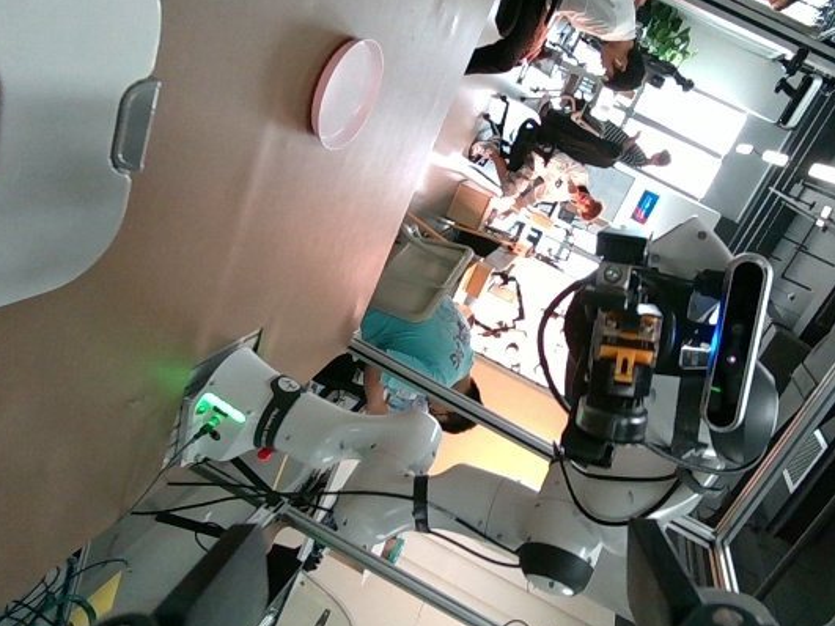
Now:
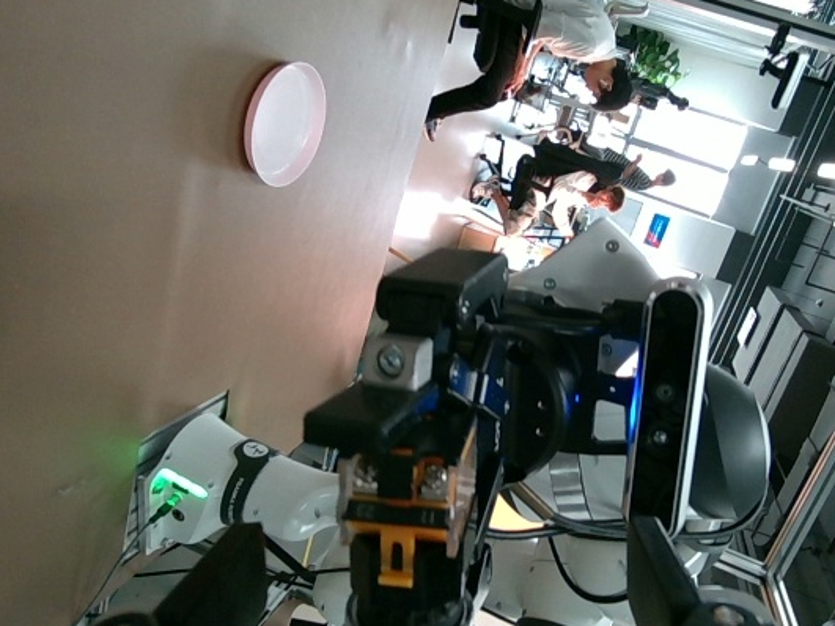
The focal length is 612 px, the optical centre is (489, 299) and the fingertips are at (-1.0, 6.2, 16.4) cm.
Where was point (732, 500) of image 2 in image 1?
[743, 449]
